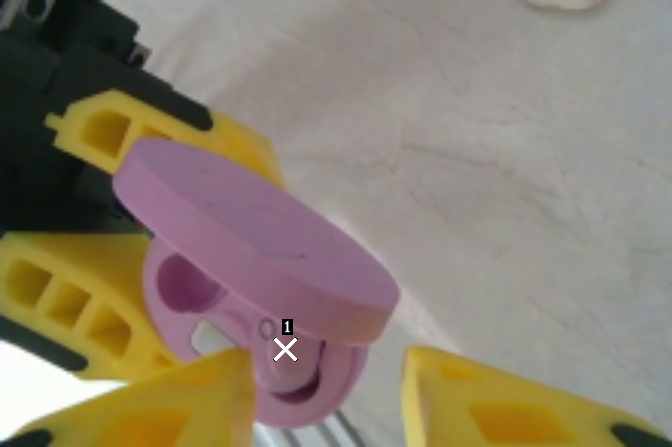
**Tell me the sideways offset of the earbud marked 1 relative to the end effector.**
0.8 cm to the left

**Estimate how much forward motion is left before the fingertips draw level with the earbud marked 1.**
1.3 cm

